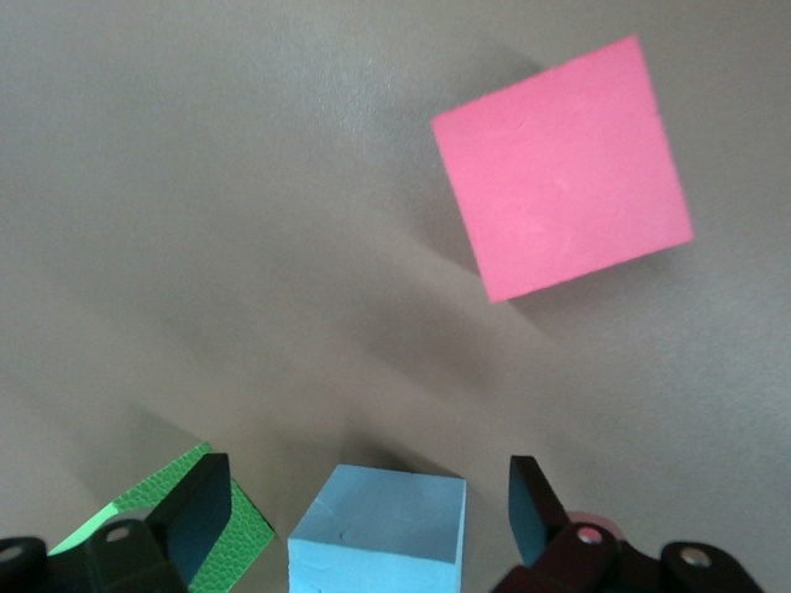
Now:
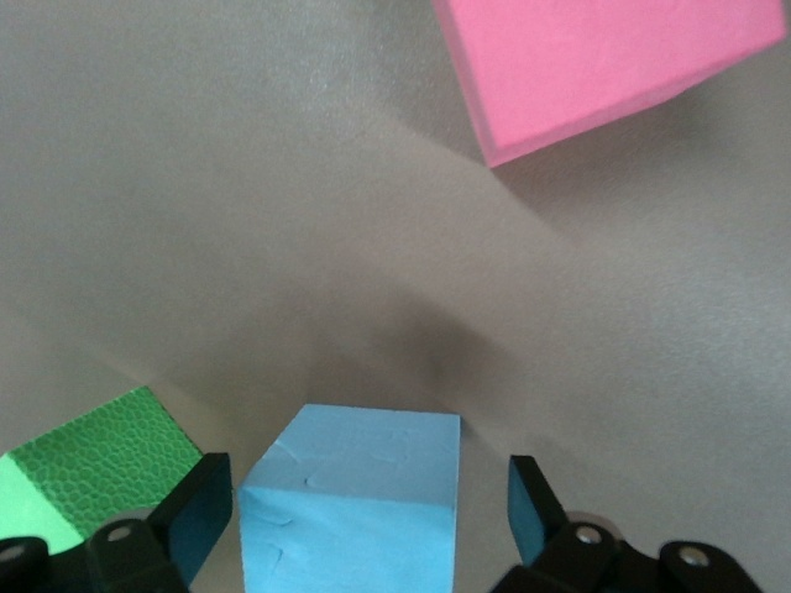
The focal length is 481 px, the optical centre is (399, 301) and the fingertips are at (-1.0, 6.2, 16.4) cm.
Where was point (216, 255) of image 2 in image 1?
[269, 339]
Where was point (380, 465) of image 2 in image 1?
[399, 523]
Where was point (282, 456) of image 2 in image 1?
[321, 513]
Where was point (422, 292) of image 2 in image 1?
[436, 377]
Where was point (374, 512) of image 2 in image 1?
[395, 565]
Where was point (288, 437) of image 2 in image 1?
[325, 496]
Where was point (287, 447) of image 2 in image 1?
[325, 505]
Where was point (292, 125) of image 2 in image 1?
[335, 241]
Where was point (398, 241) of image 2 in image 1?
[418, 337]
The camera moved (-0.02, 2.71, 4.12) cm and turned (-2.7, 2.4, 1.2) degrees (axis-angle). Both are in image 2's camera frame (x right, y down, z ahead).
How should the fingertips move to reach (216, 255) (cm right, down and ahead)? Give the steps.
Match in image 1: (269, 339)
Lens distortion: small
Corrected for the turn = (269, 339) rotated by (2.7, -2.4, -1.2) degrees = (248, 320)
Disparity in y = 320 − 255 = 65 px
Pixels from centre = 320 − 301 = 19 px
Depth = (focal length × move down − pixels from centre × move ahead) / disparity = (481 × 2.71 − 19 × 4.12) / 65 = (1303.51 − 78.28) / 65 = 1225.23 / 65 = 18.8 cm
Right of the camera = (x − centre x) × depth / focal length = (216 − 399) × 18.8 / 481 = -7.2 cm
Down from the camera = (y − centre y) × depth / focal length = (255 − 301) × 18.8 / 481 = -1.8 cm
From the fingertips = (right, down, depth) − fingertips = (-7.2, -1.8, 18.8) − (-1.0, 6.2, 16.4) = (-6.2, -8.0, 2.4) cm
Would closing now pinch that exact spot? no
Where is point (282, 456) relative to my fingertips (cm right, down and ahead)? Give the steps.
Match in image 1: (321, 513)
Lens distortion: small
Corrected for the turn = (321, 513) rotated by (2.7, -2.4, -1.2) degrees = (306, 490)
Disparity in y = 490 − 456 = 34 px
Pixels from centre = 490 − 301 = 189 px
Depth = (focal length × move down − pixels from centre × move ahead) / disparity = (481 × 2.71 − 189 × 4.12) / 34 = (1303.51 − 778.68) / 34 = 524.83 / 34 = 15.4 cm
Right of the camera = (x − centre x) × depth / focal length = (282 − 399) × 15.4 / 481 = -3.7 cm
Down from the camera = (y − centre y) × depth / focal length = (456 − 301) × 15.4 / 481 = 5.0 cm
From the fingertips = (right, down, depth) − fingertips = (-3.7, 5.0, 15.4) − (-1.0, 6.2, 16.4) = (-2.7, -1.2, -1.0) cm
Would closing now pinch that exact spot? maybe
